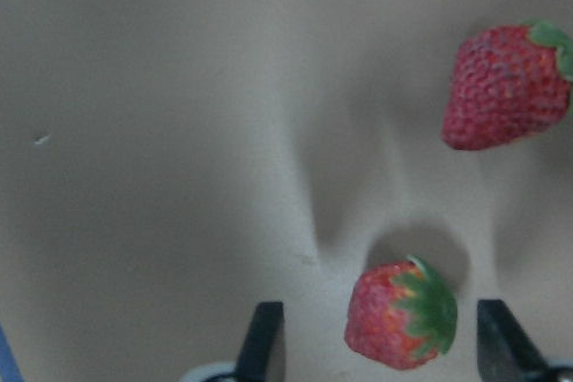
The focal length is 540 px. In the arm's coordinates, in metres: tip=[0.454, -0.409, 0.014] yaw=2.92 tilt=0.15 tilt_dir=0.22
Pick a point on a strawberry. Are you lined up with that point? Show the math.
Strawberry: at (515, 85)
Going straight down, the gripper lands at: (379, 329)
Gap right in the picture ≈ 0.035 m
Gap up in the picture ≈ 0.073 m
Picture right, in the arm's axes = (cos(yaw), sin(yaw)) = (cos(2.92), sin(2.92)) = (-0.976, 0.220)
Picture up, in the arm's axes = (-sin(yaw), cos(yaw)) = (-0.220, -0.976)
Move = gap right · picture right + gap up · picture up = 0.035 · (-0.976, 0.220) + 0.073 · (-0.220, -0.976) = (-0.050, -0.064) m
Goal = tip + move = (0.454, -0.409) + (-0.050, -0.064) = (0.404, -0.473) m
Length of the move = √((-0.050)² + (-0.064)²) = 0.081 m
Lined up (within 0.02 m)? 0.081 ≥ 0.02, so no
